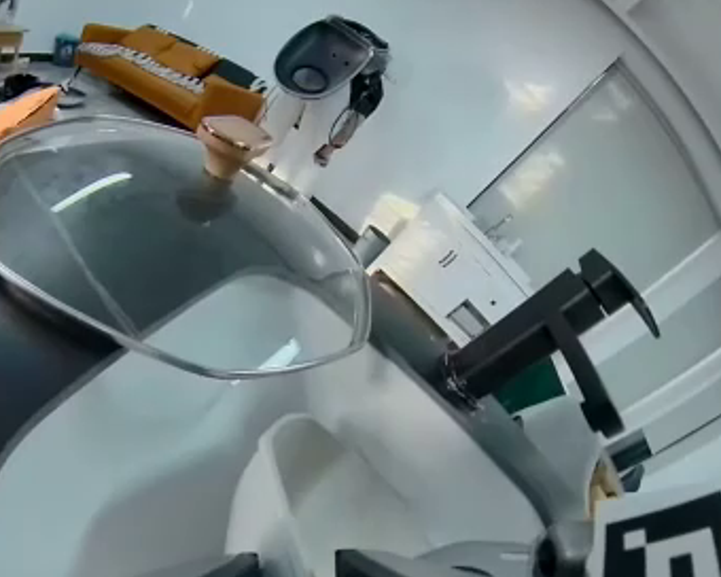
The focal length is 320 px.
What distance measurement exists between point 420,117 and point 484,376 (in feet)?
7.882

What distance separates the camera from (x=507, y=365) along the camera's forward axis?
0.982ft

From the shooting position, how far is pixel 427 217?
208.6 cm

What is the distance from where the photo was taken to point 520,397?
216.5 cm

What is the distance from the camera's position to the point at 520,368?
29.8 centimetres

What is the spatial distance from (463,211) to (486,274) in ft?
1.817

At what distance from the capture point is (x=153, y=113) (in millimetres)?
2139

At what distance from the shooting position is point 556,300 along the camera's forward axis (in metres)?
0.281

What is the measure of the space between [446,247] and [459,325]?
0.551 meters

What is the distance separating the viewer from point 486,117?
2.228 metres

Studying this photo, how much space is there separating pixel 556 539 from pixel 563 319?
0.652 feet

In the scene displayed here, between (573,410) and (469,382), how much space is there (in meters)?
0.911

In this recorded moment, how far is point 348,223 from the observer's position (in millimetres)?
2640

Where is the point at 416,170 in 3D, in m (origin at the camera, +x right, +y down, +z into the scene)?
(0.416, -0.859, 2.439)

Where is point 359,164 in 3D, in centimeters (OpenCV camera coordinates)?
(1.1, -93.0, 248.3)

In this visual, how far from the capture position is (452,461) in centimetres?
20.8

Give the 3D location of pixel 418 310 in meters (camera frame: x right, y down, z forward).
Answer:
(0.417, 0.151, 2.345)
